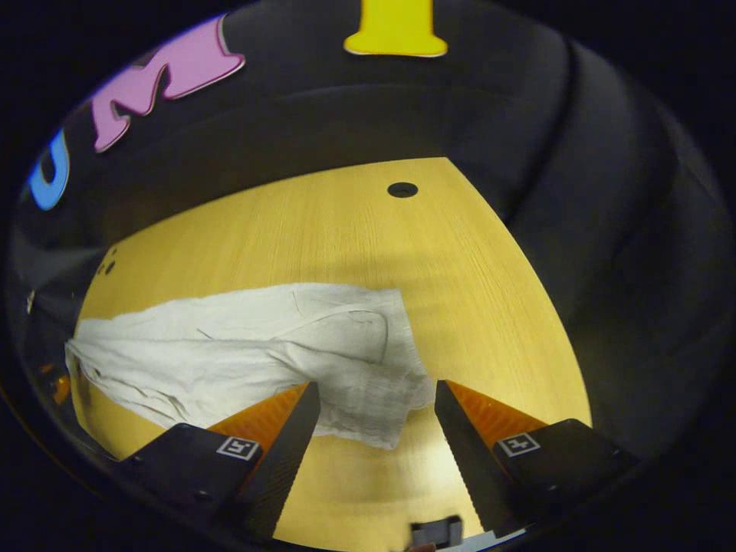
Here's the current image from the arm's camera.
Query: Note to self: check how much farther the spot at <316, 156> is from the camera than the spot at <363, 304>. (in cm) Number only.
Result: 17.7
Query: Note to self: check how much farther the spot at <495, 217> is from the camera than the spot at <332, 458>. (in cm) Number only.
Result: 19.2
Query: Note to self: check how much farther the spot at <194, 348> is from the camera than the spot at <468, 379>. (in cm) Number only.
Result: 5.5
Query: Note to self: check how much farther the spot at <415, 251> is from the camera than the trousers located at <243, 345>. (in cm) Number only.
Result: 6.8
Query: Estimate the real-world distance between the trousers located at <243, 345> and the spot at <332, 458>. (in cm) Number only.
Result: 18.0
